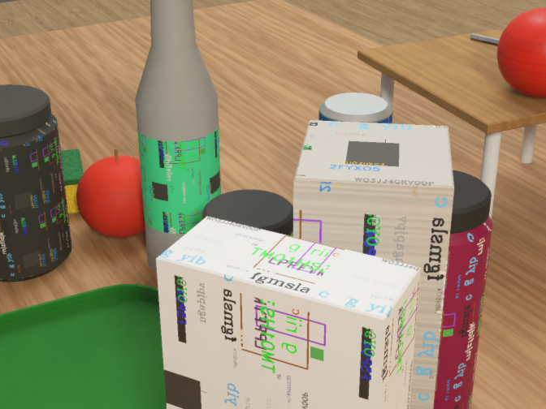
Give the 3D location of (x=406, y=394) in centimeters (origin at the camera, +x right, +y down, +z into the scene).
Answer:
(5.6, 8.0, 38.7)

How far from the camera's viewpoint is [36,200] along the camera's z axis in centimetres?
67.7

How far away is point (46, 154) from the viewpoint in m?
0.673

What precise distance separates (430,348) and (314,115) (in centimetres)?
59.5

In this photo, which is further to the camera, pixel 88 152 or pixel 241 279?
pixel 88 152

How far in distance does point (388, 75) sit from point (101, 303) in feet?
0.959

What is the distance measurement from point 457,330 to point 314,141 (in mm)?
153

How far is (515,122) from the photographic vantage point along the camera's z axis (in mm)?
648

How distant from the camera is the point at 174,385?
0.398 metres

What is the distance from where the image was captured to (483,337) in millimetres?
637

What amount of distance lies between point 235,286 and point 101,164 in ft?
1.342

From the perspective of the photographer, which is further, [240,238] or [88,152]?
[88,152]

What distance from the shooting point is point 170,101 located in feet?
2.108

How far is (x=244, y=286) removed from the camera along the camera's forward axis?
14.00 inches

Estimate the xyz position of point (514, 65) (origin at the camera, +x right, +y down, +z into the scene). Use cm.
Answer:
(17.2, -9.9, 65.9)

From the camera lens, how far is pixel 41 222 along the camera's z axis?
2.252 feet

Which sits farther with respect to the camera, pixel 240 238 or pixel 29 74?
pixel 29 74

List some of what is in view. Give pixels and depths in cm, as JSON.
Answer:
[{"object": "jar", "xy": [7, 182], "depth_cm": 66.0}]
